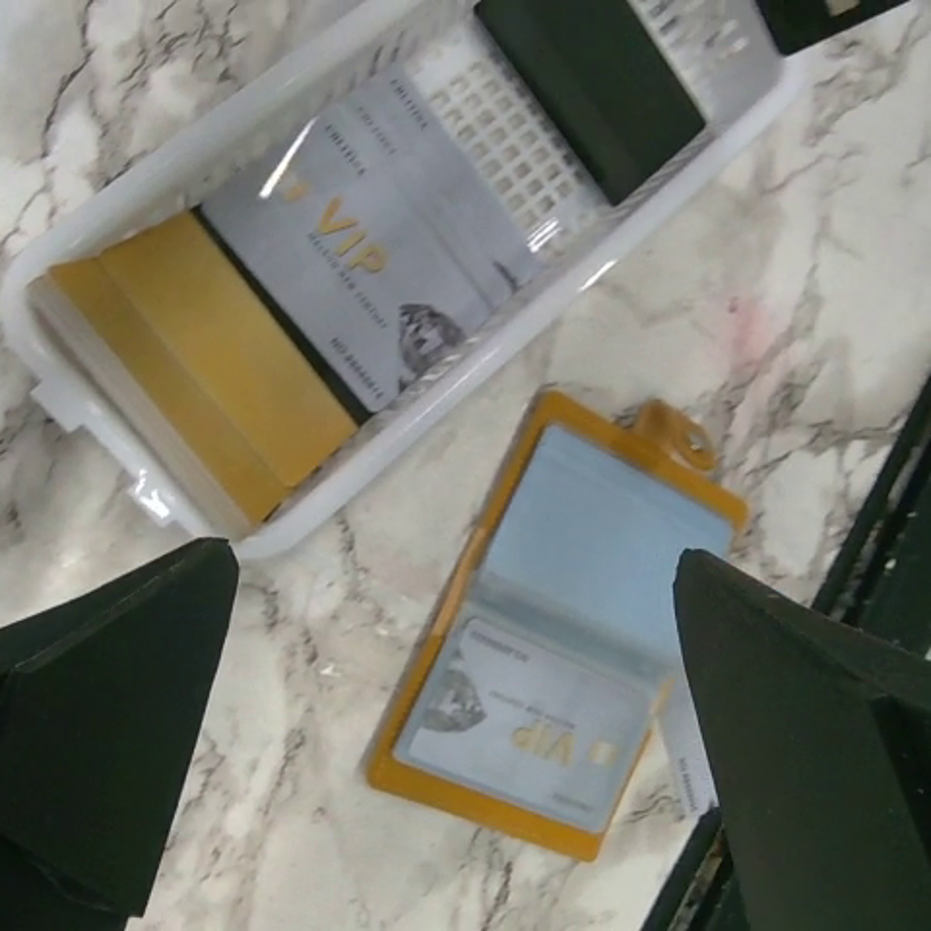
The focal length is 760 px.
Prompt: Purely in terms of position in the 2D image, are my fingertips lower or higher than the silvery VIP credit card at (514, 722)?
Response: Higher.

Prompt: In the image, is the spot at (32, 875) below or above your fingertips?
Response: Below.

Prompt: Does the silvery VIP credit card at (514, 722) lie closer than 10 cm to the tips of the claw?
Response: No.

